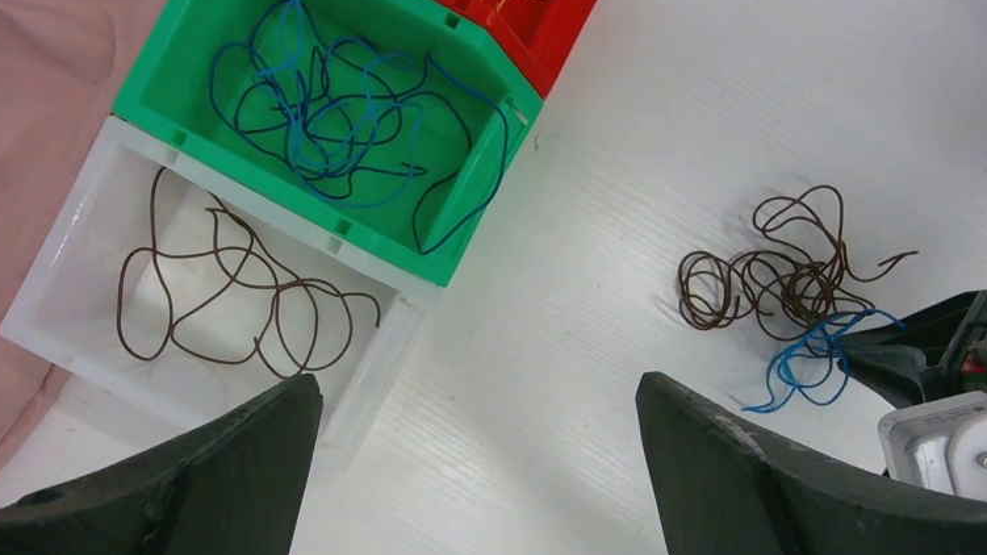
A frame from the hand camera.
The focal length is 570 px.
Query: Without touching the camera, which way should the white bin at (x=59, y=321) be moved sideways so that it's centred horizontally in the frame?
a. right b. left
Result: a. right
Query: gripper left or right of the pink cloth at (x=24, y=53)?
a. left b. right
Result: b. right
Query: In the camera view, which way is the white bin at (x=59, y=321) from the green plastic bin at (x=400, y=20): left or right?
a. left b. right
Result: a. left
Query: Which way, up or down in the image, would the red bin at (x=531, y=20) have to slide to end up at the white bin at (x=59, y=321)?
a. up b. down
Result: b. down
Query: Hey, if someone wanted to slide the red bin at (x=531, y=20) so it lines up with the gripper, would they push it right or left in the photo?
a. right b. left
Result: b. left
Query: moving the gripper 600 mm forward: do the fingertips end up past the red bin at (x=531, y=20)?
a. No b. Yes
Result: b. Yes
